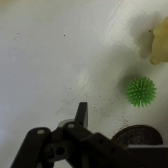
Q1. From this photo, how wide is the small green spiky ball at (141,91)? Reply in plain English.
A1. roughly 1.5 inches

